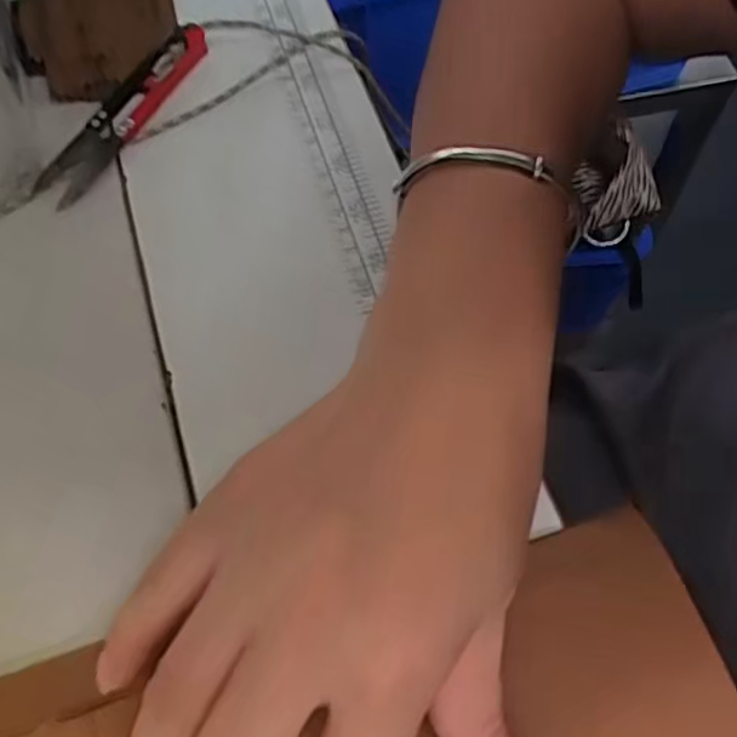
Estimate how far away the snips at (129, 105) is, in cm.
32.4
